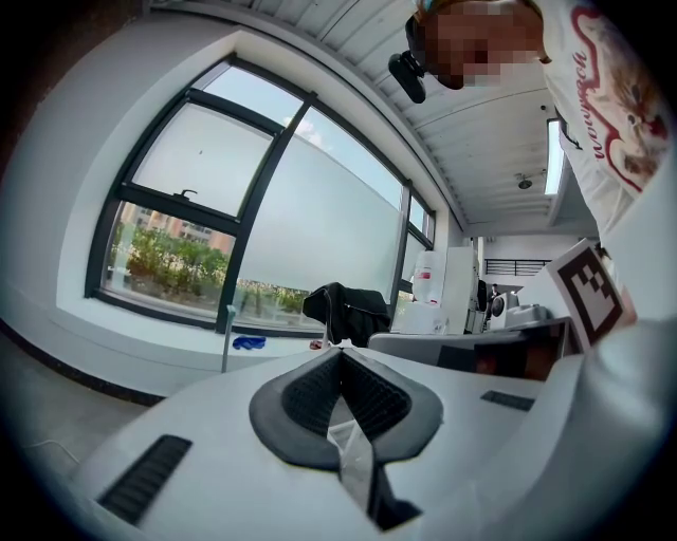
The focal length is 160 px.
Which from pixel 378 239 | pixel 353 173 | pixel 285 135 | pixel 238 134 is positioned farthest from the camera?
pixel 378 239

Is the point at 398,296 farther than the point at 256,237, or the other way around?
the point at 398,296

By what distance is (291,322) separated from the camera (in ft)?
3.985

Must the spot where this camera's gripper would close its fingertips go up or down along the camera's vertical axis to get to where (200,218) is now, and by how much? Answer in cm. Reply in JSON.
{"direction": "up", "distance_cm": 36.5}

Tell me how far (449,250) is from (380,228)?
1.383 metres

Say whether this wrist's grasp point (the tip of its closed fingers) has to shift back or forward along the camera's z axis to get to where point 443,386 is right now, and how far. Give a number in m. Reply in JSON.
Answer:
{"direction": "back", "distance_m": 0.055}

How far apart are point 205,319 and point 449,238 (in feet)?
10.676

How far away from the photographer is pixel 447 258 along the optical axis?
2.263 m

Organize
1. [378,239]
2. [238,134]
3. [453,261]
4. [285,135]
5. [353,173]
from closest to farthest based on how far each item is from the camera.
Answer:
[238,134], [285,135], [353,173], [378,239], [453,261]

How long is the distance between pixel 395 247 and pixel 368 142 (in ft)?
4.492

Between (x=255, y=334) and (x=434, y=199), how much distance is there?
302.8 cm

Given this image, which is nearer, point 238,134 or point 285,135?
point 238,134

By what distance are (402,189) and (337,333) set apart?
7.317 feet

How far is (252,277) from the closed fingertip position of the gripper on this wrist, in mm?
1108

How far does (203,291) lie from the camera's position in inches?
33.22

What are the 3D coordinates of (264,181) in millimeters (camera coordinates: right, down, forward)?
(-517, -613, 964)

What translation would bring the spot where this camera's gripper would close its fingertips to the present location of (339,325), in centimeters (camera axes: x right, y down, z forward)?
(-1.2, 24.8, 71.2)

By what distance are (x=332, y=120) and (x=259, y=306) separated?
1958 millimetres

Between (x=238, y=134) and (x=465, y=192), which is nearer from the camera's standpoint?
(x=238, y=134)

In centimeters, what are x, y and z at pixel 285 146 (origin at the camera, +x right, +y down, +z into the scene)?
(-42.6, -96.2, 102.7)

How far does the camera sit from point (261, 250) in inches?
41.69

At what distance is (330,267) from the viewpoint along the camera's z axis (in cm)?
141.0

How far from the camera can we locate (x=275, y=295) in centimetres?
113.3

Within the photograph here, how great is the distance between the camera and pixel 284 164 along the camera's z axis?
110.1 cm

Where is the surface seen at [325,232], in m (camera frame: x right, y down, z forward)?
(-0.127, -0.319, 1.361)

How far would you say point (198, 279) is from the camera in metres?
0.824

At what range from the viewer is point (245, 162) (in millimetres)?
904
